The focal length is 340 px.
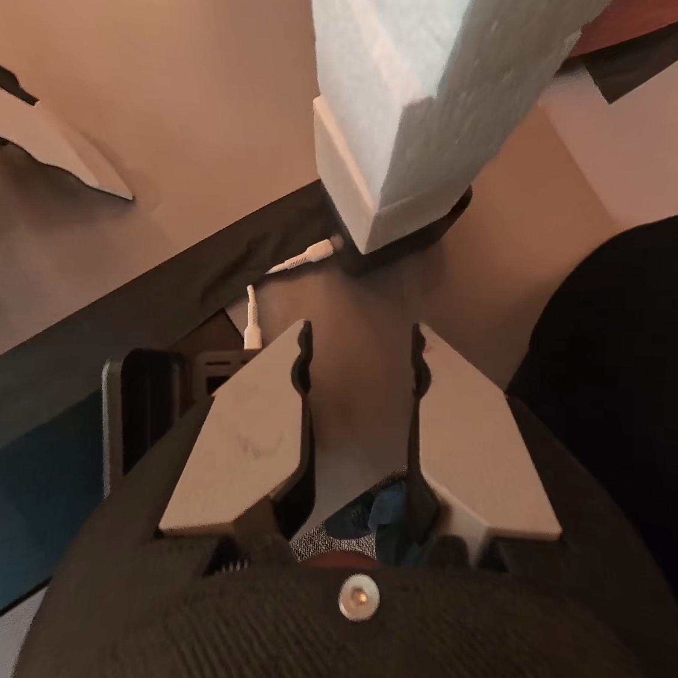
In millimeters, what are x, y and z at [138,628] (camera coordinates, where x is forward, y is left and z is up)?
(47, 27, -40)

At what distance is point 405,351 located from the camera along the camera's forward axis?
0.23m

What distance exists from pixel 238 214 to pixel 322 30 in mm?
150

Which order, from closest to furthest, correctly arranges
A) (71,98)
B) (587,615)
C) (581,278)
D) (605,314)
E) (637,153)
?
1. (587,615)
2. (605,314)
3. (581,278)
4. (71,98)
5. (637,153)

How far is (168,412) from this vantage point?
173mm

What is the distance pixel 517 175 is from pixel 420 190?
0.17 metres

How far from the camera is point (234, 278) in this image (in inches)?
9.17

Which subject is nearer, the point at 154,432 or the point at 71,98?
the point at 154,432

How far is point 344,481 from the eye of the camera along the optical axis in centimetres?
22.1

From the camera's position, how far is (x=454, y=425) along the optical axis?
3.19 inches

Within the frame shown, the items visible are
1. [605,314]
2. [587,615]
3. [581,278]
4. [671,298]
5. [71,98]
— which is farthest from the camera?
[71,98]

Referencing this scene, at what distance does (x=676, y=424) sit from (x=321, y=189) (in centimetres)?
22.8

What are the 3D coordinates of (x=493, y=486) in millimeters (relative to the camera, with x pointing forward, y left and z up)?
(66, -32, -30)

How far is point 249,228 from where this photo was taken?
0.24m

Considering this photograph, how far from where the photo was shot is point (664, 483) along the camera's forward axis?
0.386 feet

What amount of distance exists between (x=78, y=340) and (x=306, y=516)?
21.8 centimetres

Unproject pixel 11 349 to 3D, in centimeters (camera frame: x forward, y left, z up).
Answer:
(22.5, 19.8, -0.7)

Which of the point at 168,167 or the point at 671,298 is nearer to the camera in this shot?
the point at 671,298

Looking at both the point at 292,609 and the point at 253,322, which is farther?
the point at 253,322

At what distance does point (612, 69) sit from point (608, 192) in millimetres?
113

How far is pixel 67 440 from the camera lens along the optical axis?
220 mm

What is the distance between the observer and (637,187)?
29.3 cm

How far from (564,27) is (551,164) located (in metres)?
0.21
